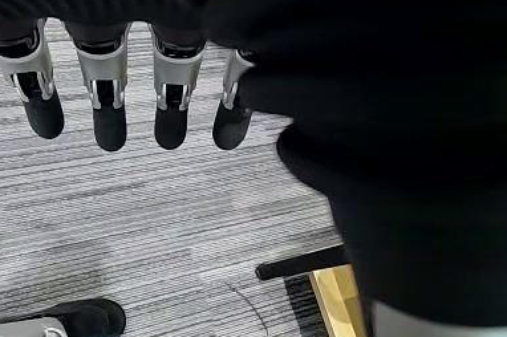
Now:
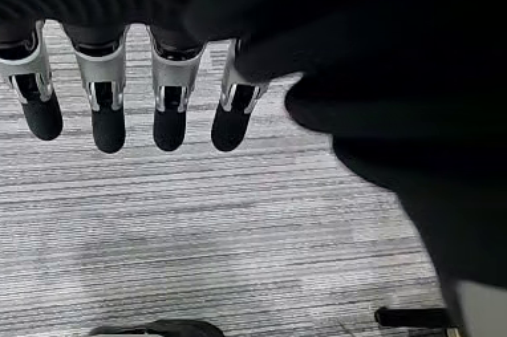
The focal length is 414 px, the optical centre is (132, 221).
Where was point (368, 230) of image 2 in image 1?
[245, 197]
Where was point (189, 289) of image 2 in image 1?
[87, 271]
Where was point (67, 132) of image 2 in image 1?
out of view
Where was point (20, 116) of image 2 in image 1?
out of view
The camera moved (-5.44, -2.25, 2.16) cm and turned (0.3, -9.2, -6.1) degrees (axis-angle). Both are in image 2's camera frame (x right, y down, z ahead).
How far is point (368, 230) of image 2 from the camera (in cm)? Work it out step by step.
In image 1: (245, 197)
Lens distortion: small
Corrected for the turn = (245, 197) rotated by (-0.3, 9.2, 6.1) degrees = (322, 214)
Disparity in x = 322 - 368 = -46 px
Pixels from centre = 322 - 132 = 190 px
Depth = (focal length × move right - pixels from centre × move ahead) / disparity = (414 × (-5.44) - 190 × 2.16) / (-46) = (-2252.16 - 410.4) / (-46) = -2662.56 / (-46) = 57.9 cm
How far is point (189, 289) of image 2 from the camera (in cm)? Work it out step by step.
In image 1: (87, 271)
Lens distortion: small
Corrected for the turn = (87, 271) rotated by (-0.3, 9.2, 6.1) degrees = (148, 271)
Disparity in x = 148 - 189 = -41 px
Pixels from centre = 148 - 132 = 16 px
Depth = (focal length × move right - pixels from centre × move ahead) / disparity = (414 × (-5.44) - 16 × 2.16) / (-41) = (-2252.16 - 34.56) / (-41) = -2286.72 / (-41) = 55.8 cm
